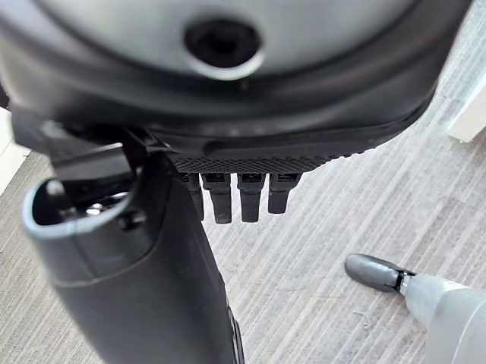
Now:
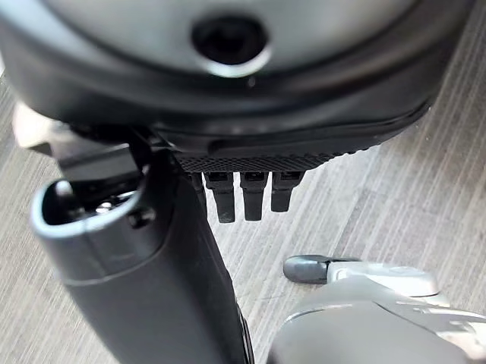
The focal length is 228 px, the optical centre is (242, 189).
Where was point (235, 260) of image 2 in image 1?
[293, 252]
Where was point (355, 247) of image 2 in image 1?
[432, 258]
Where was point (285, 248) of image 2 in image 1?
[350, 248]
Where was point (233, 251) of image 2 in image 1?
[292, 243]
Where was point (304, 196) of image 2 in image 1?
[378, 198]
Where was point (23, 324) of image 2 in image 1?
hidden
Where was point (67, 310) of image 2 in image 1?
hidden
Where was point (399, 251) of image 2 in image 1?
[484, 269]
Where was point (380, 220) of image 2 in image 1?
[466, 233]
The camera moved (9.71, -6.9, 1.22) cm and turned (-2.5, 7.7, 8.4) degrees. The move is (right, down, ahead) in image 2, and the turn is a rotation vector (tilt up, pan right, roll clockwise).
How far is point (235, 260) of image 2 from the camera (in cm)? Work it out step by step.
Match in image 1: (293, 252)
Lens distortion: small
Corrected for the turn = (293, 252) rotated by (2.5, -7.7, -8.4) degrees = (269, 235)
Disparity in x = 269 - 235 = 34 px
Pixels from centre = 269 - 242 = 27 px
Depth = (focal length · move right - pixels from centre · move ahead) / disparity = (228 · 9.71 - 27 · 1.22) / 34 = (2213.88 - 32.94) / 34 = 2180.94 / 34 = 64.1 cm
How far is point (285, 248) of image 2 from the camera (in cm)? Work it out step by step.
Match in image 1: (350, 248)
Lens distortion: small
Corrected for the turn = (350, 248) rotated by (2.5, -7.7, -8.4) degrees = (320, 222)
Disparity in x = 320 - 285 = 35 px
Pixels from centre = 320 - 242 = 78 px
Depth = (focal length · move right - pixels from centre · move ahead) / disparity = (228 · 9.71 - 78 · 1.22) / 35 = (2213.88 - 95.16) / 35 = 2118.72 / 35 = 60.5 cm
